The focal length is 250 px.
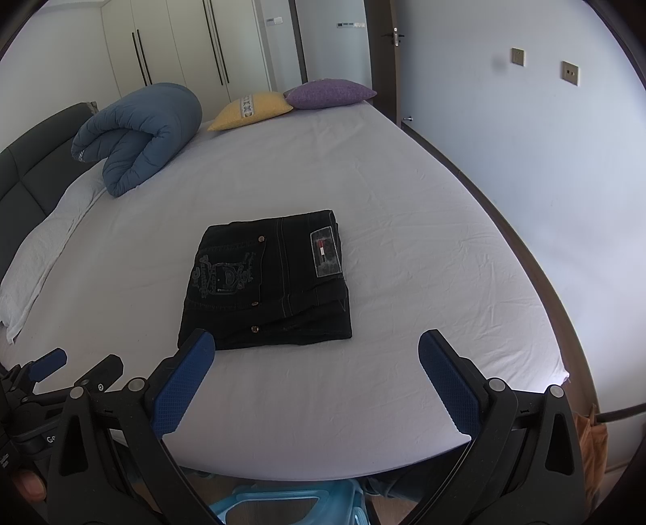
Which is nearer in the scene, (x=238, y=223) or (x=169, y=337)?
(x=169, y=337)

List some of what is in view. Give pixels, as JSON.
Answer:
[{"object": "wall", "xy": [545, 161]}]

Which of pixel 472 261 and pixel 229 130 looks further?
pixel 229 130

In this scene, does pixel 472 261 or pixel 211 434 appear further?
pixel 472 261

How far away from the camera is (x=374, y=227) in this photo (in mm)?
561

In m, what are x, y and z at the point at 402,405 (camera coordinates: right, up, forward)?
(0.118, -0.198, 0.313)

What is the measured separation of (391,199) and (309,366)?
476mm

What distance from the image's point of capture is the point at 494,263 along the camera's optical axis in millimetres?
465

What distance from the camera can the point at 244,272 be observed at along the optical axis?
0.474m

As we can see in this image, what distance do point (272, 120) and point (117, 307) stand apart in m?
1.225

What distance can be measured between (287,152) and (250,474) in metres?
0.962

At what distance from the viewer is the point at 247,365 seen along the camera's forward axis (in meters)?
0.374

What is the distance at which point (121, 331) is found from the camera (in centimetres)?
41.7

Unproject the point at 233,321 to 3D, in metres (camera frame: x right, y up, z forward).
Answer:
(-0.151, -0.090, 0.410)

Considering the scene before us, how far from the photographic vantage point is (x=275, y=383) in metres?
0.352

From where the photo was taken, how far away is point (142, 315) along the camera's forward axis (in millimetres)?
445

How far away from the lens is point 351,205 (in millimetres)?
622

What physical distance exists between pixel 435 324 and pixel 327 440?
258 mm
